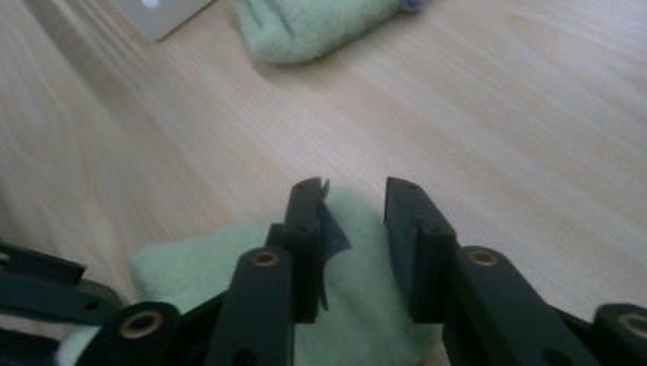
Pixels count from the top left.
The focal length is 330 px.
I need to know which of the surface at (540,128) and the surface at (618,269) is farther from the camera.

surface at (540,128)

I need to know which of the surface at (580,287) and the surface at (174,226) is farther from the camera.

surface at (174,226)

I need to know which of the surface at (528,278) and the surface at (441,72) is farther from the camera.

surface at (441,72)

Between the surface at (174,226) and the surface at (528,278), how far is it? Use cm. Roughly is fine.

13

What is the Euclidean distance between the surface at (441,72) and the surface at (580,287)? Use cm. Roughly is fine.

9

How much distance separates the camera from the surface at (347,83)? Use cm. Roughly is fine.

15

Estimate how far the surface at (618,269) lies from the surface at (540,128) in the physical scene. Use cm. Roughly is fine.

5

